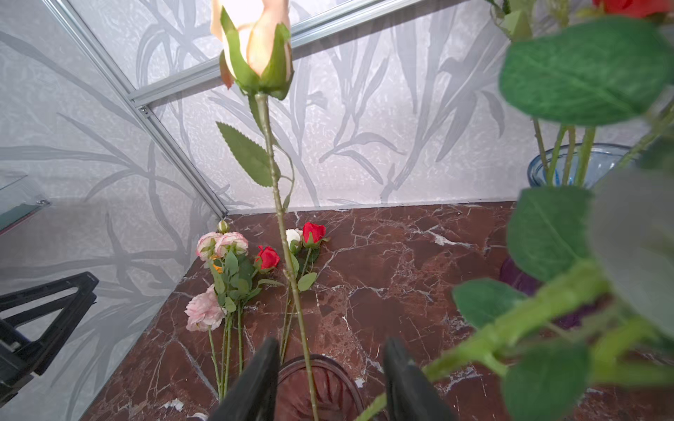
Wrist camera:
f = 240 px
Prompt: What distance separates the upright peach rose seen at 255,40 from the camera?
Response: 4.9 inches.

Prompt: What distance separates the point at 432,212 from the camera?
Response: 21.4 inches.

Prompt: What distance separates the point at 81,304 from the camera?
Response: 9.0 inches.

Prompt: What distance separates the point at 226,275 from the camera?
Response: 20.6 inches.

